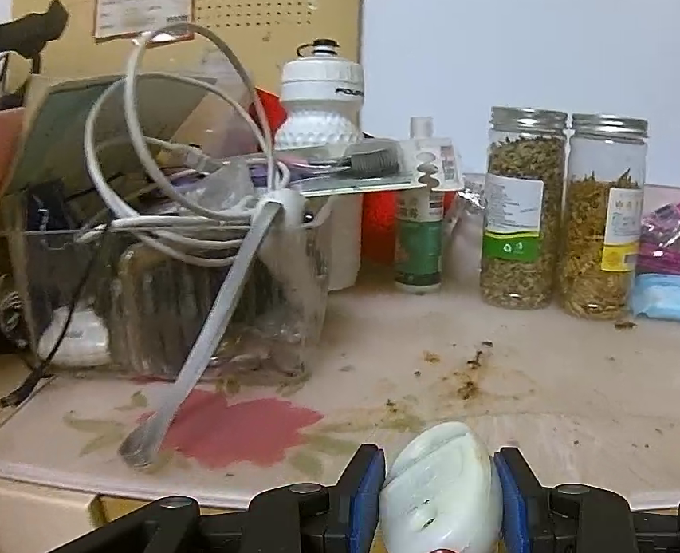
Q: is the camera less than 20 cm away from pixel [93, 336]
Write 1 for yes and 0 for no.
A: 0
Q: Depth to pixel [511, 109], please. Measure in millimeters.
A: Close to 408 mm.
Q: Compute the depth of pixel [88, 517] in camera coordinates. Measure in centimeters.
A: It's roughly 22.6 cm from the lens.
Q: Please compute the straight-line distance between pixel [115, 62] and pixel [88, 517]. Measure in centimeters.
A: Just about 46.9 cm.
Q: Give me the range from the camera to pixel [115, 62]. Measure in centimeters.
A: 55.0 cm from the camera.
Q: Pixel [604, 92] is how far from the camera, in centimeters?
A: Its depth is about 55.3 cm.
